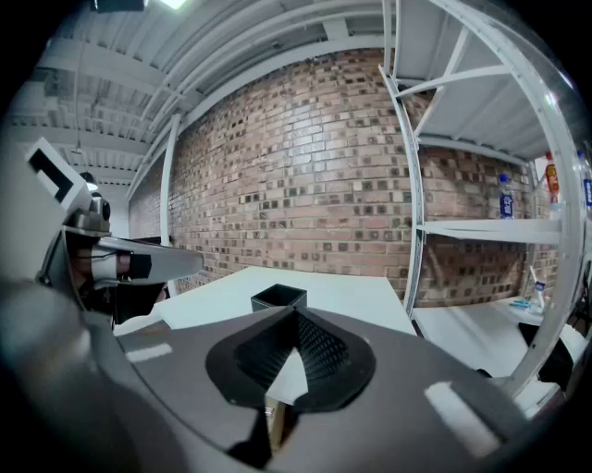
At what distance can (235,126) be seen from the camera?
2.981ft

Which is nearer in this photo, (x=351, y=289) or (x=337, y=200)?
(x=351, y=289)

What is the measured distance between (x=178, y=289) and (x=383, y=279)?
2.22 metres

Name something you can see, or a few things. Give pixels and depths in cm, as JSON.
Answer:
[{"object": "pen holder", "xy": [278, 298], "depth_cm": 32.1}]

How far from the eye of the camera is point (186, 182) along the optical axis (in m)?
1.21

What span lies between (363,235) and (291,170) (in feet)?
1.75

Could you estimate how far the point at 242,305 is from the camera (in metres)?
0.43

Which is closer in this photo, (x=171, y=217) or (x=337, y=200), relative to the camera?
(x=337, y=200)

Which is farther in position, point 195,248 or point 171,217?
point 171,217

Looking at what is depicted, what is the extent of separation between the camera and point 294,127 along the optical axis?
73.6 cm

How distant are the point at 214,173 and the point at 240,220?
1.741 feet

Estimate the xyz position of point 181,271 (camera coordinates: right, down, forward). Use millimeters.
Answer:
(-109, 32, 107)

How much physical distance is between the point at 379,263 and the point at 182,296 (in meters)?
0.90

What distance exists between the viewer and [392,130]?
0.55 meters

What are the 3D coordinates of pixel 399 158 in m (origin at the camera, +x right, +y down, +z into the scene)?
(0.501, -0.393, 0.554)

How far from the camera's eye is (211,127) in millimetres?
1026

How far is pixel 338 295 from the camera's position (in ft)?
1.60

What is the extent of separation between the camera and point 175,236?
4.487 feet
